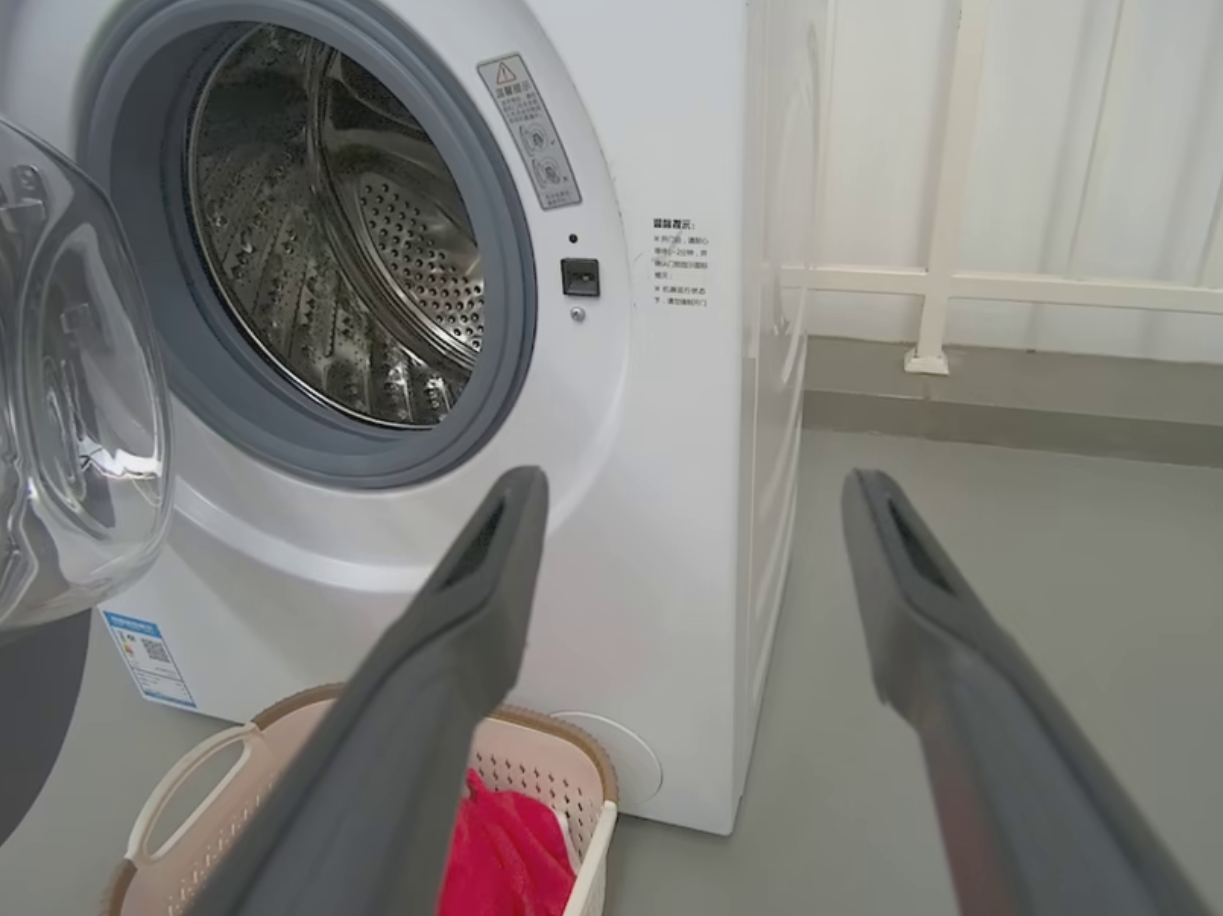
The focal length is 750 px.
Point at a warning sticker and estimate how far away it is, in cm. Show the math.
Pixel: (506, 75)
Opposite edges: (498, 58), (566, 205)
Size in the image = √((566 − 498)² + (205 − 58)²) = 162 px
True size ≈ 8.2 cm
Distance from the camera = focal length × true size / size in the image = 750 × 8.2 / 162 = 38.0 cm
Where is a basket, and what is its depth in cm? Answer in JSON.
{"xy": [540, 758], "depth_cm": 55.9}
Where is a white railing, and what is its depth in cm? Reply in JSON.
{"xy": [938, 283], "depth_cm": 127.3}
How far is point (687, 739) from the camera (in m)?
0.553
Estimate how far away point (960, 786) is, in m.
0.069
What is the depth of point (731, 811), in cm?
58.4
